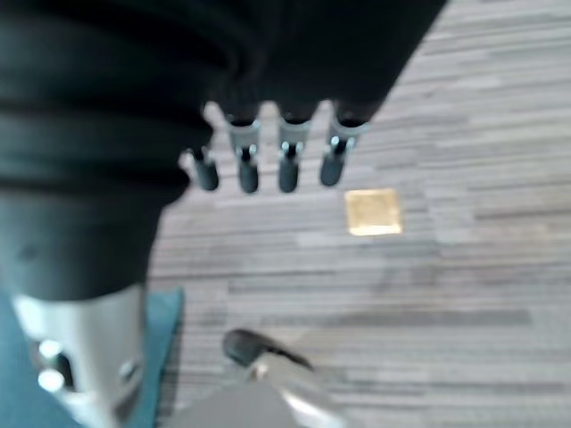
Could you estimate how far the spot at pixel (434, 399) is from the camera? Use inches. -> 18.9 in
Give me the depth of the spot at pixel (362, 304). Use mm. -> 554 mm
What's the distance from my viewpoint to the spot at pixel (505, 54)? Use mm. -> 700 mm
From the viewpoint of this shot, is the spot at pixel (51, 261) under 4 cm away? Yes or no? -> No
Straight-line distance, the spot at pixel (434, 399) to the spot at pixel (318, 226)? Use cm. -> 37.2 cm
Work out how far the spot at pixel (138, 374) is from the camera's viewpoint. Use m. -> 0.094 m
